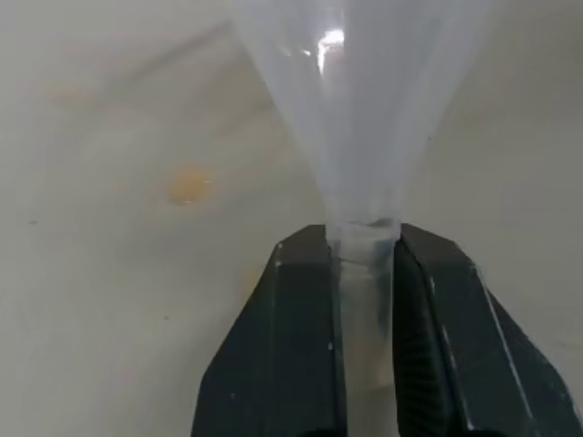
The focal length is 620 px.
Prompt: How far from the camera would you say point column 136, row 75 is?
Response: I'd say 5.6 in.

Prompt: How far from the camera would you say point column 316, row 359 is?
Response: I'd say 2.5 in.

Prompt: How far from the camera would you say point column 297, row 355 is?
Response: I'd say 2.6 in.

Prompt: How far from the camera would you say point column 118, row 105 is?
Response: I'd say 5.6 in.

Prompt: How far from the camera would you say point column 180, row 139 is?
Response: I'd say 5.2 in.

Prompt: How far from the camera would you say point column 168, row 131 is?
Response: I'd say 5.3 in.

